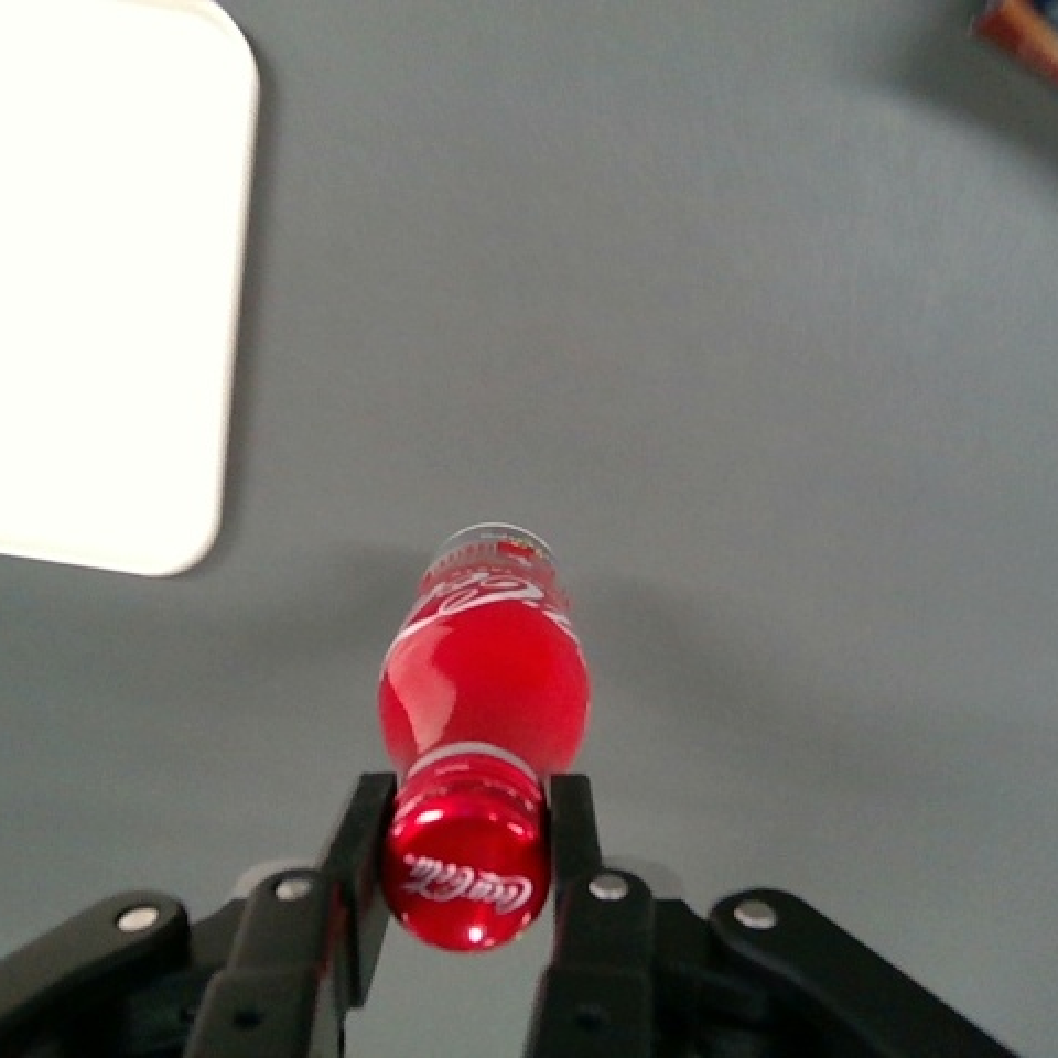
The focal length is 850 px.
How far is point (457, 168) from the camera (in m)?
0.396
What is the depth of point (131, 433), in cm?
41.6
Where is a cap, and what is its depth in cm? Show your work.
Pixel: (468, 847)
Edges: (466, 752), (466, 951)
Apparent size = 951 − 752 = 199 px
True size ≈ 3.3 cm
Depth = focal length × true size / apparent size = 850 × 3.3 / 199 = 14.1 cm
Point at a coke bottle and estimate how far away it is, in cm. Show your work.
Pixel: (483, 693)
Edges: (384, 736), (580, 736)
Apparent size = 580 − 384 = 196 px
True size ≈ 4.7 cm
Depth = focal length × true size / apparent size = 850 × 4.7 / 196 = 20.4 cm
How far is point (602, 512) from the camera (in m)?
0.424
